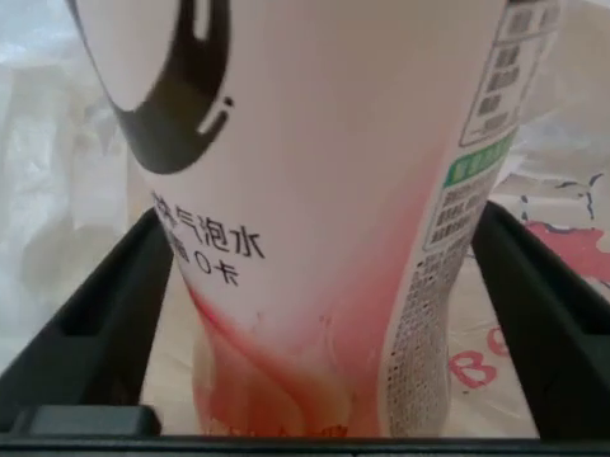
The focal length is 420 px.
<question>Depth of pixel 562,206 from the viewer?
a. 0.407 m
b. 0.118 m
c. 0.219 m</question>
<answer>c.</answer>
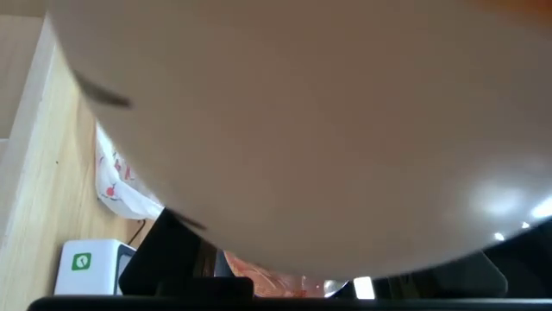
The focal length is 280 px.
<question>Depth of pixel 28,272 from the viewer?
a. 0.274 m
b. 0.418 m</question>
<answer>a.</answer>
